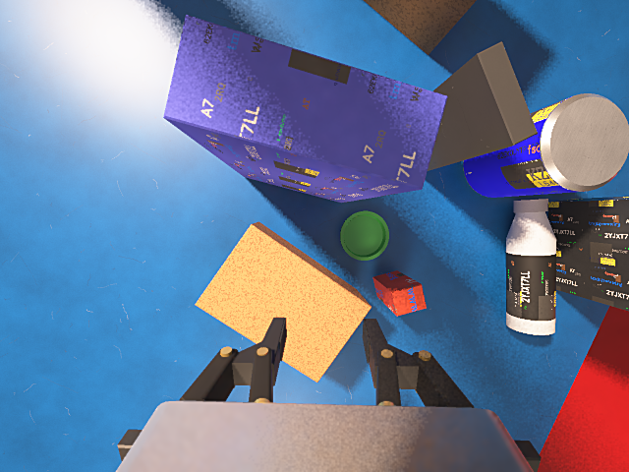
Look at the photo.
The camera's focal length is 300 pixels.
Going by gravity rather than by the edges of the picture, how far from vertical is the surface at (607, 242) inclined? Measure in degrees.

0

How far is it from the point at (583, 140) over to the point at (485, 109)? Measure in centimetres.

9.6

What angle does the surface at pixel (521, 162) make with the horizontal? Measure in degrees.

90

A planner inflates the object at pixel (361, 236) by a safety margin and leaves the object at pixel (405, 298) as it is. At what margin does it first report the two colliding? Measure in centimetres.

2.1

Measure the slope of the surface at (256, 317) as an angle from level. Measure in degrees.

0

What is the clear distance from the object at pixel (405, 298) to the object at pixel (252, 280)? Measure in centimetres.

2.1

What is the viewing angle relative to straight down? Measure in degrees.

7

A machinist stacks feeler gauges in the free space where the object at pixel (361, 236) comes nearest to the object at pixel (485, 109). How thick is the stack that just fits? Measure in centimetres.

6.4

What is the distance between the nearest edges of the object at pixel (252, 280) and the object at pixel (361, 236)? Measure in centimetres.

2.6

